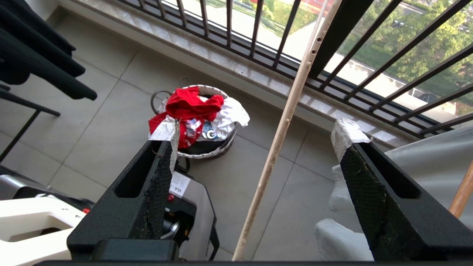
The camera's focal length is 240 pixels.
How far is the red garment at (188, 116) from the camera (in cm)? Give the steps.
Physical size ≈ 19.6 cm
Endpoints: (168, 99), (202, 128)
Size in pixels = √((202 − 168)² + (128 − 99)²) = 45 px
Distance = focal length × physical size ÷ size in pixels = 240 × 19.6 ÷ 45 = 104.5 cm
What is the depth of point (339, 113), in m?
1.199
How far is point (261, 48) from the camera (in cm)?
119.1
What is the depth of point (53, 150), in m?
1.432
